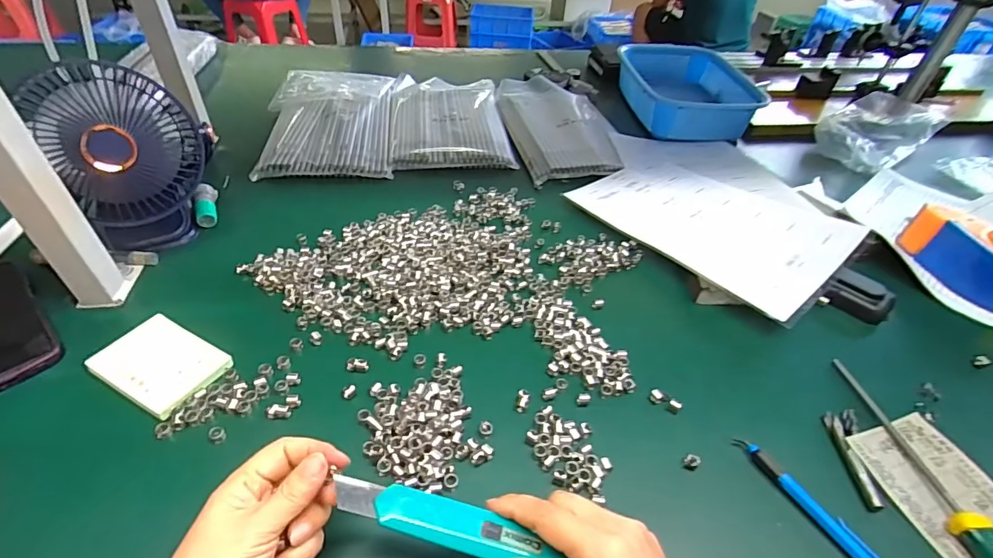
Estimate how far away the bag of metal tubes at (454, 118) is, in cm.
80.0
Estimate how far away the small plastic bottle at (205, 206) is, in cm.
57.0
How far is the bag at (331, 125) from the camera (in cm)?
75.9
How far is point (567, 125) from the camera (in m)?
0.794
